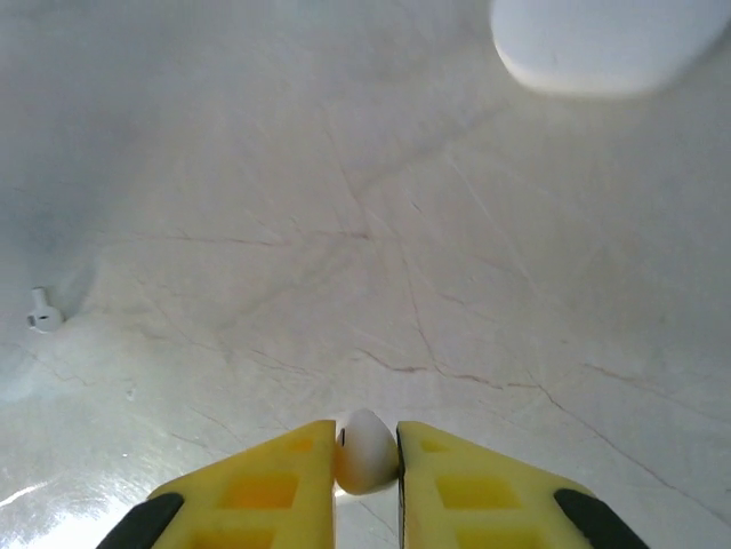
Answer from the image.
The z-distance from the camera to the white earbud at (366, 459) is 8.6 cm.
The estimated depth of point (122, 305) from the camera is 24.0 cm.
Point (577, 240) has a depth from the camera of 14.4 cm.
